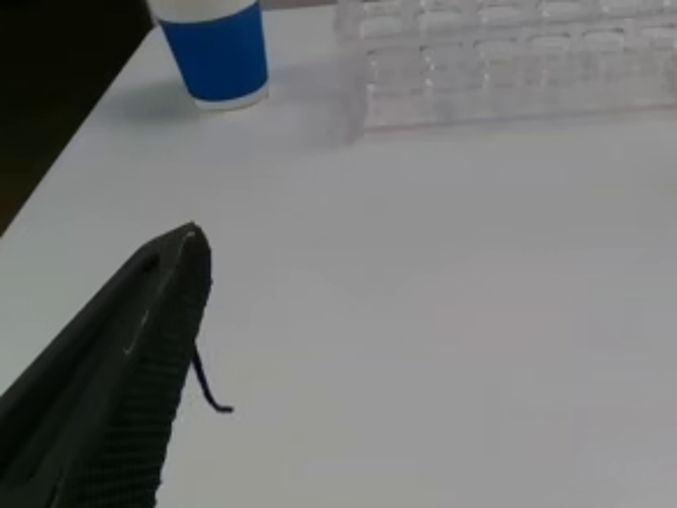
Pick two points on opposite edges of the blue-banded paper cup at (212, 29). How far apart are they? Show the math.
Physical size ~ 6.5 cm
Opposite edges: (164, 35), (261, 25)
Size in pixels = sqrt((261 - 164)**2 + (35 - 25)**2) = 98 px
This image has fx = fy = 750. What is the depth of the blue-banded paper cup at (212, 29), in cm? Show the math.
Depth = focal length * physical size / size in pixels = 750 * 6.5 / 98 = 49.7 cm
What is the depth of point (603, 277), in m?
0.369
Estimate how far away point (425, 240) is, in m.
0.402
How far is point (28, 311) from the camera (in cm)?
38.6
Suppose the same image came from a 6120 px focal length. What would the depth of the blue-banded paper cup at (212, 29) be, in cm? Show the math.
Depth = focal length * physical size / size in pixels = 6120 * 6.5 / 98 = 405.9 cm
